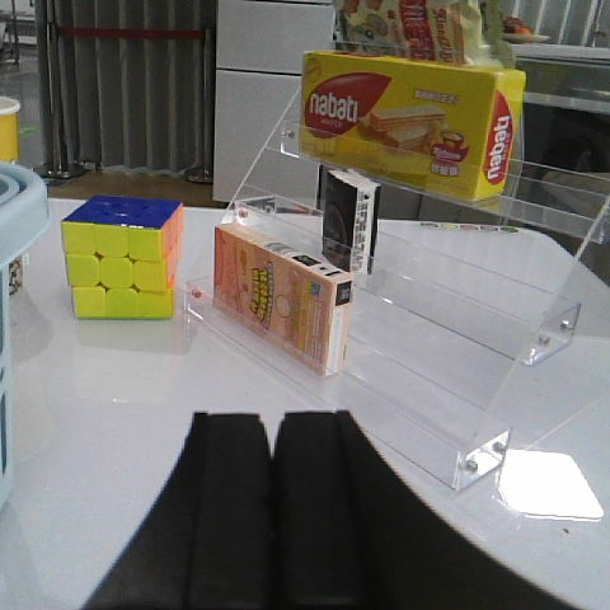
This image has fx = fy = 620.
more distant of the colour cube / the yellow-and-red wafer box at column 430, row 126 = the colour cube
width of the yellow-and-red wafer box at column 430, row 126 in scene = 9 centimeters
